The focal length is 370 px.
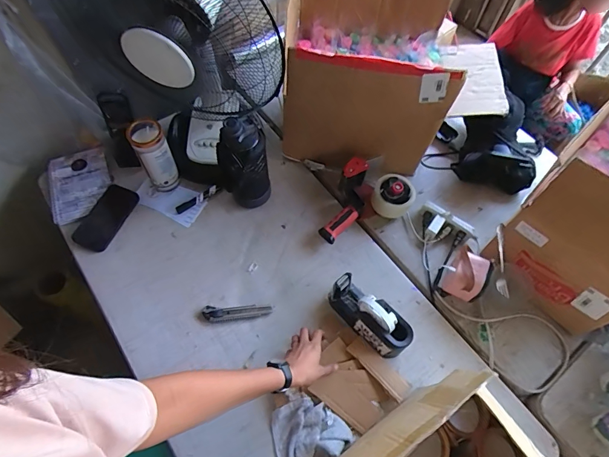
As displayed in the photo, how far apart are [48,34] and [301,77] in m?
0.50

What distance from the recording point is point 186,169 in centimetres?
96.9

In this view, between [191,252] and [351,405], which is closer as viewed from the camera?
[351,405]

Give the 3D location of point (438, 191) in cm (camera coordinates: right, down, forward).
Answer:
(36.8, -10.2, 101.5)

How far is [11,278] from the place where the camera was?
3.791ft

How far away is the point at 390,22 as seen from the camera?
1.00 metres

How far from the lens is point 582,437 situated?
72.9cm

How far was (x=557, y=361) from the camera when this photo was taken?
80.4cm

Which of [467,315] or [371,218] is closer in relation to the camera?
[467,315]

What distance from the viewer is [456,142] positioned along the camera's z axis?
1.09 m

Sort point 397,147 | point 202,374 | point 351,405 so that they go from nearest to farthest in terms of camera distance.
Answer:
1. point 202,374
2. point 351,405
3. point 397,147

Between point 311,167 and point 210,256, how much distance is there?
14.16 inches

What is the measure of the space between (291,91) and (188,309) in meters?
0.55

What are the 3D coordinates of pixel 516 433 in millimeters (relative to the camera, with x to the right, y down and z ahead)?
(289, 278, 501)

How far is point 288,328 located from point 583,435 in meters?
0.62

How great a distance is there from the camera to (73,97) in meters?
0.87

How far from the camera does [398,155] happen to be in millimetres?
961

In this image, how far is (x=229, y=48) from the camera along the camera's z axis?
1.12 metres

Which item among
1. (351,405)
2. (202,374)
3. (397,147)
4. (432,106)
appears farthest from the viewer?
(397,147)

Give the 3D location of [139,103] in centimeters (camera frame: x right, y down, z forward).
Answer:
(-42.5, -32.2, 95.3)

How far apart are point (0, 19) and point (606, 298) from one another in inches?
49.56

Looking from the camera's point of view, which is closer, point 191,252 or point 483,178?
point 191,252

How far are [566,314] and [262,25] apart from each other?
1.07m
